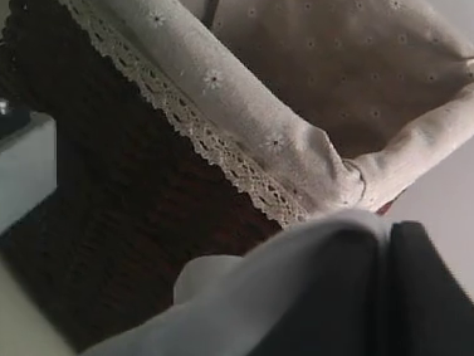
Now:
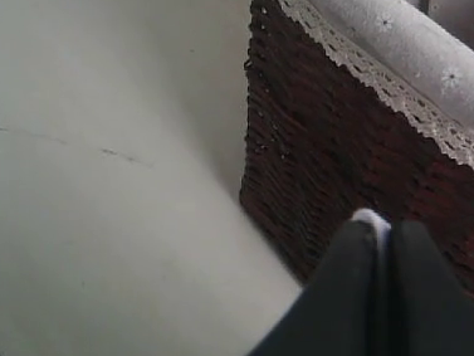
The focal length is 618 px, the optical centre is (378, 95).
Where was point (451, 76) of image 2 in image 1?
[213, 78]
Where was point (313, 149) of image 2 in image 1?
[62, 141]
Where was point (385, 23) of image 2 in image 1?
[156, 19]
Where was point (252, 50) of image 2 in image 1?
[7, 30]
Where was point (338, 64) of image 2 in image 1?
[103, 55]
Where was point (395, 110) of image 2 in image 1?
[155, 107]
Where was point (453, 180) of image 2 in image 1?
[202, 180]
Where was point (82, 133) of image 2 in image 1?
out of view
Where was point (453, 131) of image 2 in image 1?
[208, 132]
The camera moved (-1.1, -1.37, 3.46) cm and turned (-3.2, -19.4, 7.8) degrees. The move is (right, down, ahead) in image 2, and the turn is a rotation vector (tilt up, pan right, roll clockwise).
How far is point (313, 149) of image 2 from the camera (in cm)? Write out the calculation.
In image 1: (62, 141)
Lens distortion: small
Corrected for the turn = (62, 141) rotated by (3.2, 19.4, -7.8) degrees = (300, 128)
Disparity in y = 128 − 149 = -21 px
Pixels from centre = 128 − 95 = 33 px
Depth = (focal length × move down − pixels from centre × move ahead) ÷ disparity = (618 × (-1.37) − 33 × 3.46) ÷ (-21) = (-846.66 − 114.18) ÷ (-21) = -960.84 ÷ (-21) = 45.8 cm
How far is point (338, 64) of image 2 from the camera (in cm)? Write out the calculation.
In image 1: (103, 55)
Lens distortion: small
Corrected for the turn = (103, 55) rotated by (3.2, 19.4, -7.8) degrees = (323, 46)
Disparity in y = 46 − 64 = -18 px
Pixels from centre = 46 − 95 = -49 px
Depth = (focal length × move down − pixels from centre × move ahead) ÷ disparity = (618 × (-1.37) − (-49) × 3.46) ÷ (-18) = (-846.66 − (-169.54)) ÷ (-18) = -677.12 ÷ (-18) = 37.6 cm
